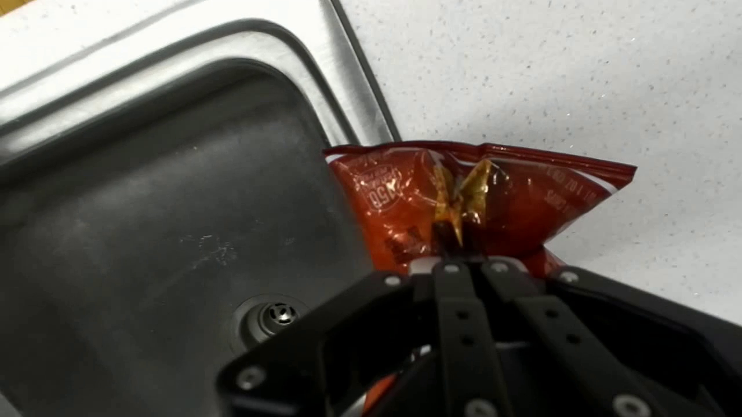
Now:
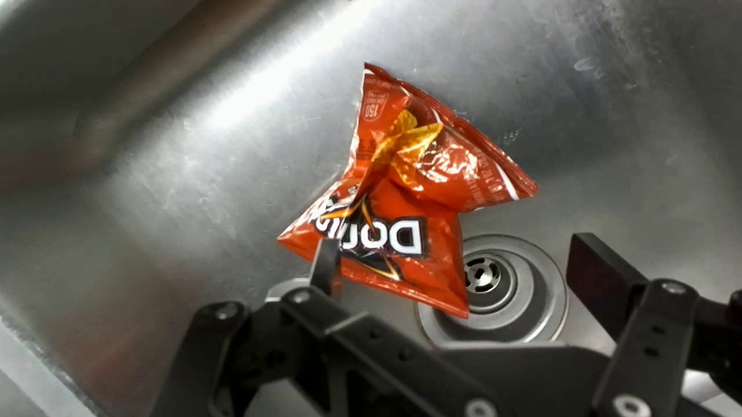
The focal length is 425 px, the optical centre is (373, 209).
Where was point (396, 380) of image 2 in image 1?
on the gripper
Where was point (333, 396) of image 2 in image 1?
on the gripper
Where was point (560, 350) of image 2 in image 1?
on the gripper
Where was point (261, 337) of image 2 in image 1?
on the gripper
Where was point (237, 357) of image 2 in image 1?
on the gripper
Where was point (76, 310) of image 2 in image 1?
out of view
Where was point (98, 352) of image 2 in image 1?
out of view
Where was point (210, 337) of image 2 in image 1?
on the gripper
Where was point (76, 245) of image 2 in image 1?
out of view
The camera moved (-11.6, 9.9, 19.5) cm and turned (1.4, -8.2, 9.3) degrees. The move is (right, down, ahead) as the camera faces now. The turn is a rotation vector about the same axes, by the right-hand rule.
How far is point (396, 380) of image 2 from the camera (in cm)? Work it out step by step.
In image 1: it moves with the camera, so can't triangulate
Depth ≈ 7.9 cm
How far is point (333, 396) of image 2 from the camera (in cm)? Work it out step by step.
In image 1: it moves with the camera, so can't triangulate
Depth ≈ 9.9 cm
